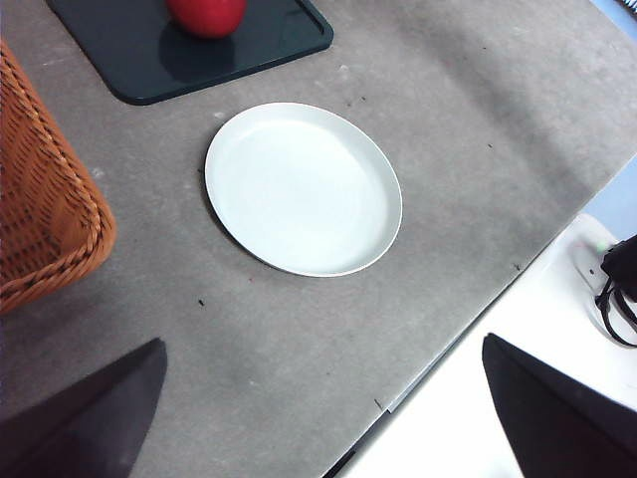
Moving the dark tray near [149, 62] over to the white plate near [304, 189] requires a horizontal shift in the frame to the right.
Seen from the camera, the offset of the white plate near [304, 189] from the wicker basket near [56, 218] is 16.4 cm to the right, 3.3 cm up and 11.4 cm forward.
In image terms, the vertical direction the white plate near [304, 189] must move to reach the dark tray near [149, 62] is up.
